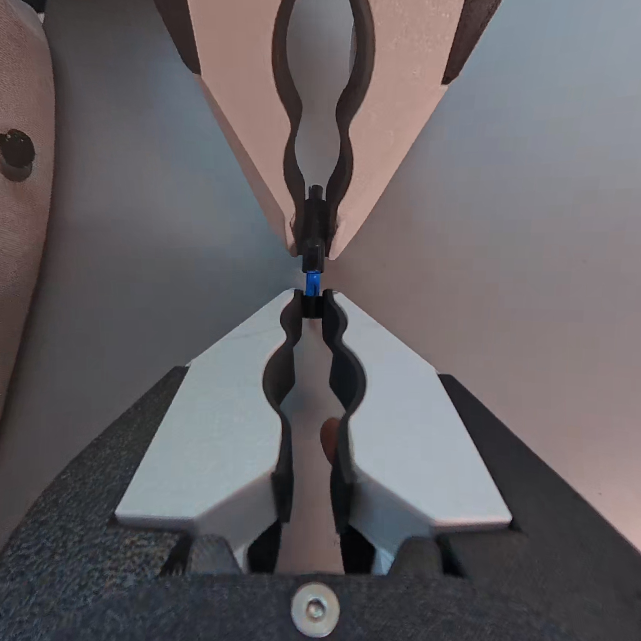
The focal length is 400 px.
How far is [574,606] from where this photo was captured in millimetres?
53

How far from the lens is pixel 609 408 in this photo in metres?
0.156

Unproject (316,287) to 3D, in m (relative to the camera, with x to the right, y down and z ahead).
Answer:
(-0.002, -0.011, 0.140)

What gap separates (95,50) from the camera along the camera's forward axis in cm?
21.9

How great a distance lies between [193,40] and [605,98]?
0.574 feet

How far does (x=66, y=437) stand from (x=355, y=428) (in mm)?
166

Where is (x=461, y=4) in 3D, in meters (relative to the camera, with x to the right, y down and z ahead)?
(0.031, -0.069, 0.090)

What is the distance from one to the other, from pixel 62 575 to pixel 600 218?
0.204 meters

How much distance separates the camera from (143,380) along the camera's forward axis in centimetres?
18.3

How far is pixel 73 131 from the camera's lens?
0.697ft

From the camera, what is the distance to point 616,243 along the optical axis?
166mm

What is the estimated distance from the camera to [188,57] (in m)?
0.097

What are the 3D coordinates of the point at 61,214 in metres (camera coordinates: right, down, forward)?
(-0.132, -0.053, 0.205)

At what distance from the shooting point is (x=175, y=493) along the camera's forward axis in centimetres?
6.6

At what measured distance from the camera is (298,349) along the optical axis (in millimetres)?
176
